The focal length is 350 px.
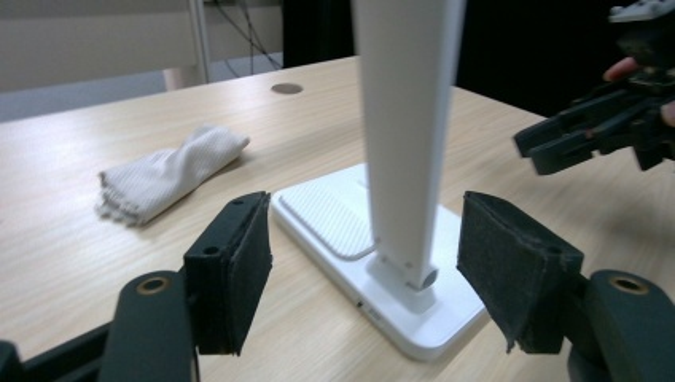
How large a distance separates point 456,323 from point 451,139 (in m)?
0.285

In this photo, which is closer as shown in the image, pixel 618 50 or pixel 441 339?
pixel 441 339

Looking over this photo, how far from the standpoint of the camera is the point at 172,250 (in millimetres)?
253

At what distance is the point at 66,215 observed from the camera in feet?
0.900

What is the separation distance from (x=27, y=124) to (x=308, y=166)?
1.084 feet

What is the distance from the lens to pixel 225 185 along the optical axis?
0.323 metres

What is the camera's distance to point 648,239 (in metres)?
0.299

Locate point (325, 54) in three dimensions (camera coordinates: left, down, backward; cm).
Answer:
(5.4, -62.1, -156.7)

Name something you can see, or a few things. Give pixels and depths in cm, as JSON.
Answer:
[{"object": "folded white cloth", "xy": [171, 169], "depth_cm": 30.1}]

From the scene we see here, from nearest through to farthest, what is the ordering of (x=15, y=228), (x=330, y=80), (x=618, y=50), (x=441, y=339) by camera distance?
(x=441, y=339) < (x=15, y=228) < (x=330, y=80) < (x=618, y=50)

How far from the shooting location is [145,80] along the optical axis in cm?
228.8

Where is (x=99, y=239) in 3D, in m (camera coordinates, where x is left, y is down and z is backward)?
(0.178, 0.036, -0.257)

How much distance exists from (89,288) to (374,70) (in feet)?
0.734

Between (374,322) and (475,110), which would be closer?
(374,322)

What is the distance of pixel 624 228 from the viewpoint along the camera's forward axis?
309 mm

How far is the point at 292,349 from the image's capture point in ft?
0.651

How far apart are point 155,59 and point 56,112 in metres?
0.827

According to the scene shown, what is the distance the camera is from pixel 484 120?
0.490 metres
